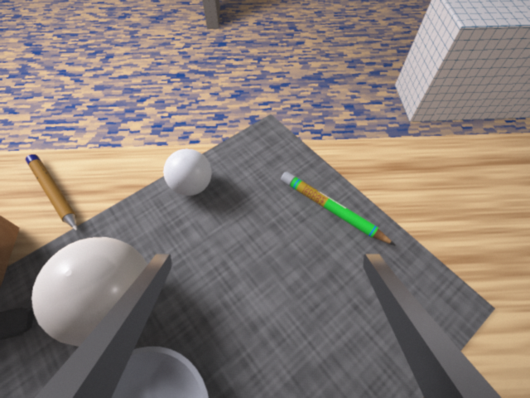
**How far apart sideways are the gripper tips and the pen at (334, 207), and in what direction? Answer in centimetres.**
Estimate: 5.7 cm right.

**Hey, is point (264, 238) within 5 cm of your fingertips right now? Write 1 for yes and 0 for no.**
0

**What left-right and up-down translation of the end effector aligns it with the ball at (84, 286), leaving depth alone? Answer in centimetres.**
About 10.0 cm left and 1.9 cm down.

**Looking at the gripper, is the pen at (52, 191) off to its left or its right?**
It's left for the pen at (52, 191).

**Up or down in the image to point at the ball at (187, 172)?**
It's up.

**alignment move for point (184, 191)? Answer in centimetres.**
Approximately 6.9 cm left and 0.2 cm up.

**Looking at the gripper, is the ball at (187, 172) off to its left or its right?**
It's left for the ball at (187, 172).

**Is point (508, 341) leftward or rightward of the gripper?**
Easy: right.

